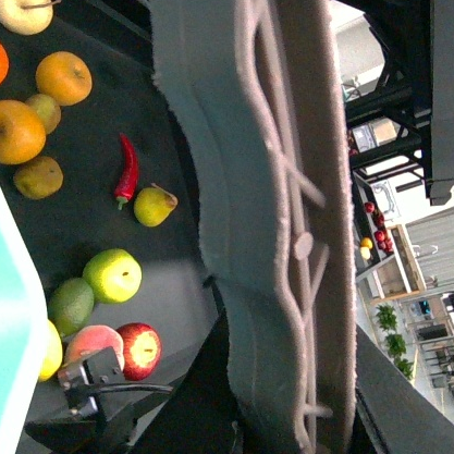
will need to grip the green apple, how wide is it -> 7.6 centimeters.
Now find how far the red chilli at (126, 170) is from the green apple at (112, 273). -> 24.2 centimeters.
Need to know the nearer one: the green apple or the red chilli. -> The green apple.
